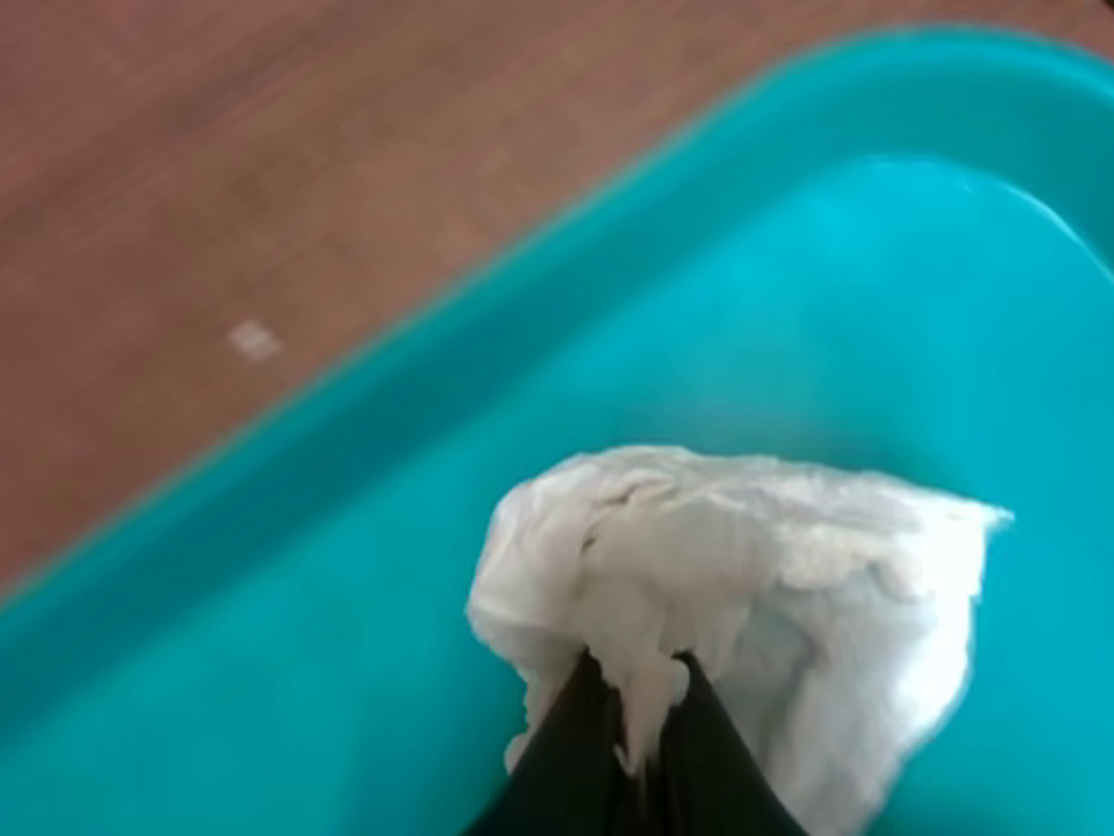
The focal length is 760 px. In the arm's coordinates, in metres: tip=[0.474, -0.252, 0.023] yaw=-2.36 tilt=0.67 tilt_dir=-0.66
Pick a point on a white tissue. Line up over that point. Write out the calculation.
White tissue: at (794, 570)
Going straight down, the gripper lands at: (648, 668)
Offset right in the image: about 0.020 m
Offset up in the image: about 0.015 m
Image right, in the arm's axes = (cos(yaw), sin(yaw)) = (cos(-2.36), sin(-2.36)) = (-0.710, -0.704)
Image up, in the arm's axes = (-sin(yaw), cos(yaw)) = (0.704, -0.710)
Move = offset right * image right + offset up * image up = 0.020 * (-0.710, -0.704) + 0.015 * (0.704, -0.710) = (-0.004, -0.025) m
Target = tip + move = (0.474, -0.252) + (-0.004, -0.025) = (0.470, -0.277) m
Distance to move = sqrt((-0.004)^2 + (-0.025)^2) = 0.025 m
Lined up to begin with (within 0.02 m)? 0.025 >= 0.02, so no
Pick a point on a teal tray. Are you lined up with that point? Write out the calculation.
Teal tray: at (848, 291)
Going straight down, the gripper lands at: (648, 668)
Offset right in the image: about 0.033 m
Offset up in the image: about 0.060 m
Image right, in the arm's axes = (cos(yaw), sin(yaw)) = (cos(-2.36), sin(-2.36)) = (-0.710, -0.704)
Image up, in the arm's axes = (-sin(yaw), cos(yaw)) = (0.704, -0.710)
Move = offset right * image right + offset up * image up = 0.033 * (-0.710, -0.704) + 0.060 * (0.704, -0.710) = (0.019, -0.066) m
Target = tip + move = (0.474, -0.252) + (0.019, -0.066) = (0.493, -0.318) m
Distance to move = sqrt(0.019^2 + (-0.066)^2) = 0.069 m
Lined up (within 0.02 m)? 0.069 >= 0.02, so no
